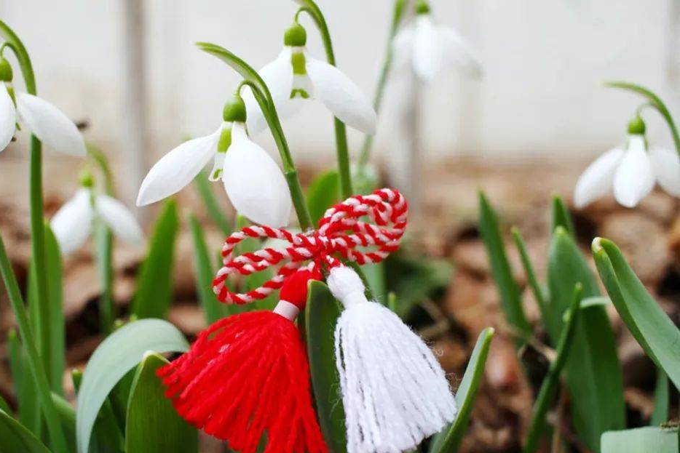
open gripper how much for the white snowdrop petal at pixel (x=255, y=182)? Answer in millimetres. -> 12 mm.
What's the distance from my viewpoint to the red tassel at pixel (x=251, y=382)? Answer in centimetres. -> 25.7 cm.
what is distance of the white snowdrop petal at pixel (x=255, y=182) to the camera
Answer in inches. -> 10.2 in.
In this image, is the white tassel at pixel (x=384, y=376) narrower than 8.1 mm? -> No.
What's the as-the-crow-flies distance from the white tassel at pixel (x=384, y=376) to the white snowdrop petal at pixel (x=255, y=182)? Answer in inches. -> 1.9 in.
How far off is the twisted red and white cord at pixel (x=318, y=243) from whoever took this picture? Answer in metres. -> 0.271 m.
